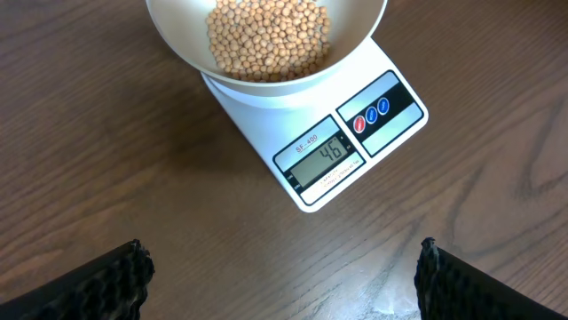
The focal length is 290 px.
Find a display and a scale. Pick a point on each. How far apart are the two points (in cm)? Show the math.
Display: at (330, 152), depth ≈ 25.9 cm
Scale: at (322, 132), depth ≈ 25.9 cm
Gap in the image plane ≈ 2.0 cm
Depth gap = 25.9 - 25.9 = 0.0 cm
Distance = √(gap in the image plane² + depth gap²) = √(2.0² + 0.0²) = 2.0 cm
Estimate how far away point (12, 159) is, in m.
0.269
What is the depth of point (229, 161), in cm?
27.3
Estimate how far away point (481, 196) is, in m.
0.271
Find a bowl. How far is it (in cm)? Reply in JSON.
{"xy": [178, 16], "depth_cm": 22.4}
